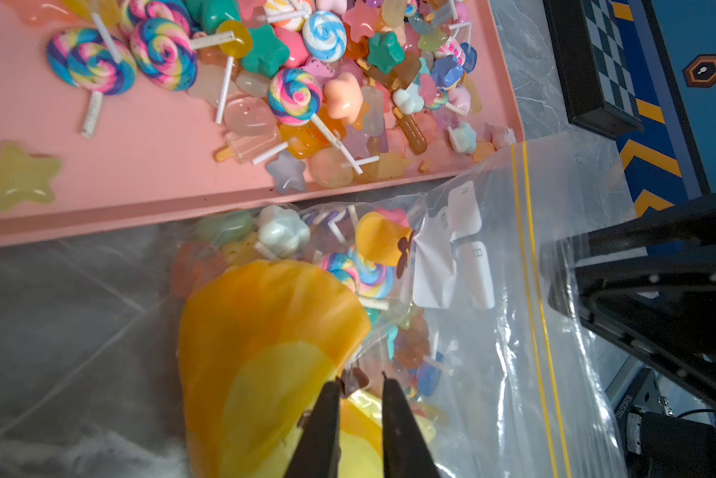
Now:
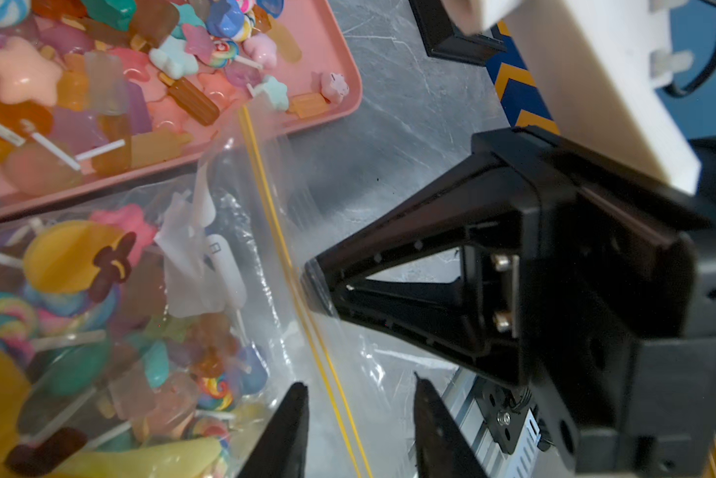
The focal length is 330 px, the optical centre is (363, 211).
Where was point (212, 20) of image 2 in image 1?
[437, 72]
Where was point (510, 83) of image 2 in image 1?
[634, 161]
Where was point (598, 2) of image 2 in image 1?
out of view
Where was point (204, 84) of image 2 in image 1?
[420, 121]
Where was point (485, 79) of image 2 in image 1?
[614, 153]
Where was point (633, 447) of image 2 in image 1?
moved
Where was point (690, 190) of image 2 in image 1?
out of view
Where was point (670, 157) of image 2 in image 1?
out of view
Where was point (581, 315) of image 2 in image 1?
out of view
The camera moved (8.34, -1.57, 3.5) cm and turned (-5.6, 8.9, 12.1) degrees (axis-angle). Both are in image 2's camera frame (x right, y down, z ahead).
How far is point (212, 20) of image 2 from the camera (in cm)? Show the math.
In image 1: (437, 72)
Lens distortion: small, but non-square pixels can throw off triangulation
Depth by eye: about 19.5 cm
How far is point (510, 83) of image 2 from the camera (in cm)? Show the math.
In image 1: (634, 161)
Lens distortion: small, but non-square pixels can throw off triangulation
Depth by eye: about 56.7 cm
